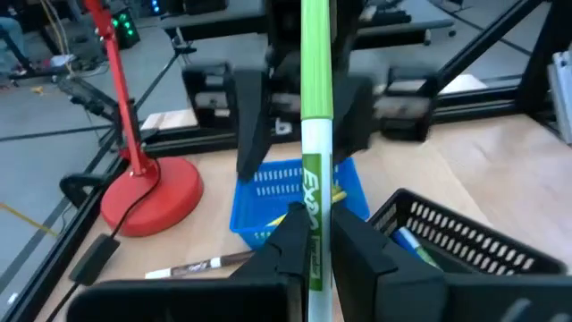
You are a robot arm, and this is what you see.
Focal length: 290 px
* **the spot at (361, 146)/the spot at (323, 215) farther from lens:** spot at (361, 146)
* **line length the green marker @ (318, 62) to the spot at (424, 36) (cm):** 79.9
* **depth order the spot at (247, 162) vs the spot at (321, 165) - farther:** spot at (247, 162)
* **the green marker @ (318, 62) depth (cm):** 10.3
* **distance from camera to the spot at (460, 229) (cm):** 29.8
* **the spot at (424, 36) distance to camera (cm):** 75.7
